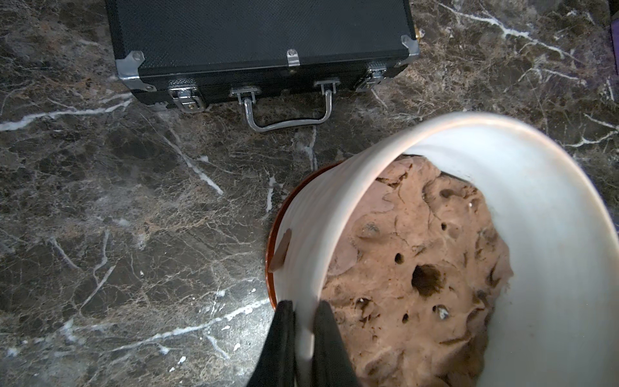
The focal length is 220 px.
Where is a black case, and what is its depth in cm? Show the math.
Location: (207, 50)
Endpoints: (114, 56), (416, 56)
Span in pixels = 416 - 114 = 302 px
Real span ~ 29.1 cm
Depth = focal length * real span / span in pixels = 220 * 29.1 / 302 = 21.2 cm
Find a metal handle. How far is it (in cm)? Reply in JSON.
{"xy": [304, 121], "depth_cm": 26.4}
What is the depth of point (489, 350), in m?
0.153
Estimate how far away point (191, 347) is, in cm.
22.8
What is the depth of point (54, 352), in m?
0.202
